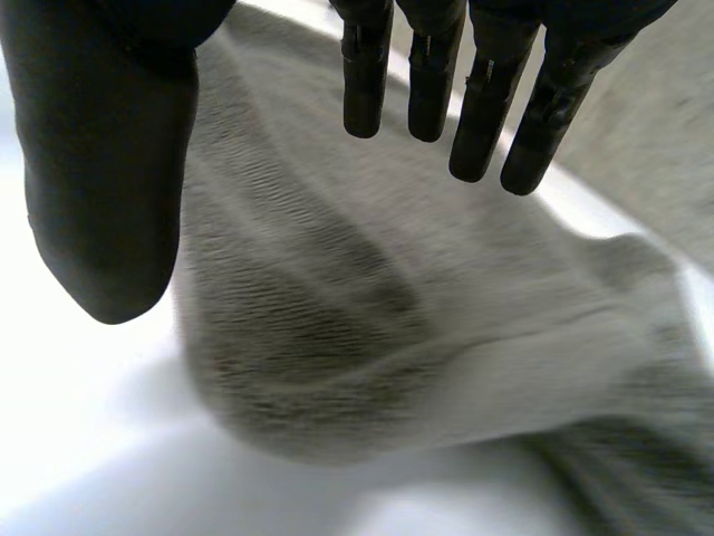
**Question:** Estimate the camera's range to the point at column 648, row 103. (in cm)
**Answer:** 58.9 centimeters

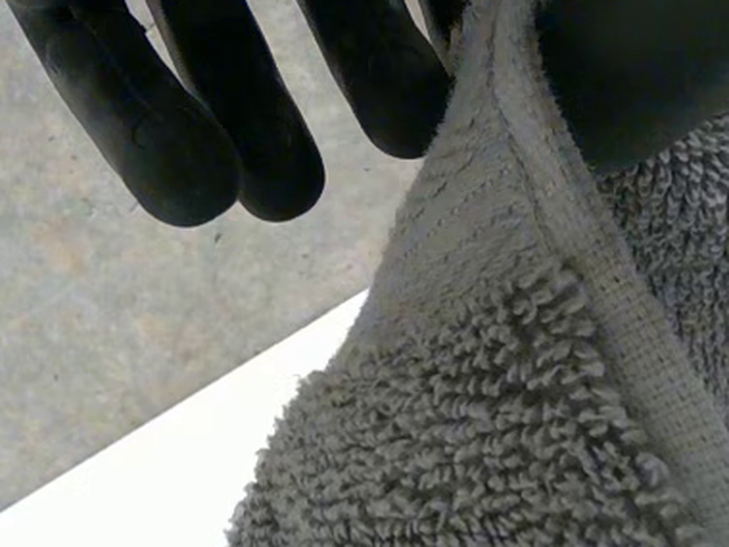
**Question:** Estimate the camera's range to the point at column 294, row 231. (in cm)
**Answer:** 60.7 centimeters

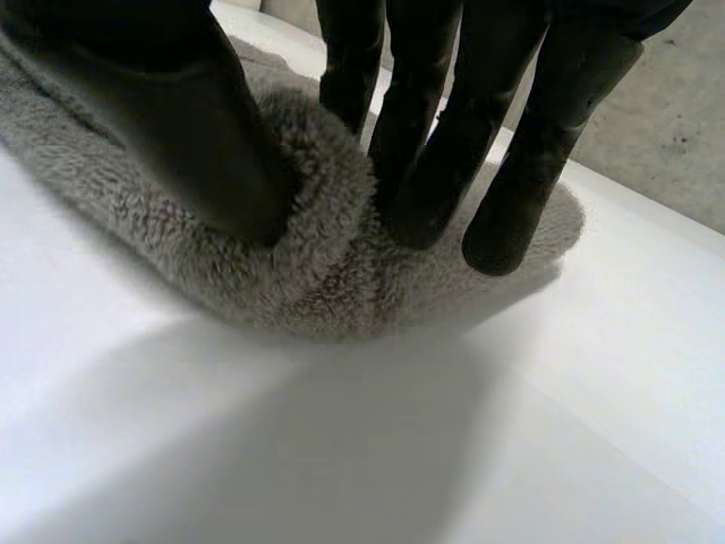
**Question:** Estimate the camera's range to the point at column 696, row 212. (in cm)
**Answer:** 55.5 centimeters

